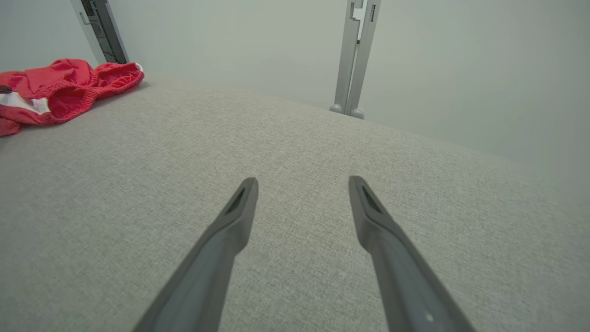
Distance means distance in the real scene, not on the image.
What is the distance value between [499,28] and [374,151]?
44.6cm

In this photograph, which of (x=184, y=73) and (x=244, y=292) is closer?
(x=244, y=292)

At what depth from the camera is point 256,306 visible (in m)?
0.144

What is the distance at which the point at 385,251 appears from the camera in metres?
0.072

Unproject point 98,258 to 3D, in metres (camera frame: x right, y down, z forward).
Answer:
(-0.149, 0.071, 0.168)

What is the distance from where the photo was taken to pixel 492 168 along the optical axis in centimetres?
27.3

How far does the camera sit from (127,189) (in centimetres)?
21.9

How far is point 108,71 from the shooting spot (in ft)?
1.284

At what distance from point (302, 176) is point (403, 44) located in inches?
19.63

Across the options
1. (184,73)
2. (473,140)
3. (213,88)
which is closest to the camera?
(213,88)

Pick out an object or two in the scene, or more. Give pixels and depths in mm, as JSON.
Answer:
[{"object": "garment", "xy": [60, 87], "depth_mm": 319}, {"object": "grey post", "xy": [349, 59], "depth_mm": 615}]

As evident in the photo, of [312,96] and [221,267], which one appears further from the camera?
[312,96]

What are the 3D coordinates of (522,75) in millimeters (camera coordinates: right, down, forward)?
(490, -193, 464)

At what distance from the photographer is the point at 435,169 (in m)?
0.258

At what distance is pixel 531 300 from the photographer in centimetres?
14.7

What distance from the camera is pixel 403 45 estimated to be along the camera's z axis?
21.29 inches

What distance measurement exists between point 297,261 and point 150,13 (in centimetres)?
106.6

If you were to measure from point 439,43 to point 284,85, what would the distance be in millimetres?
437
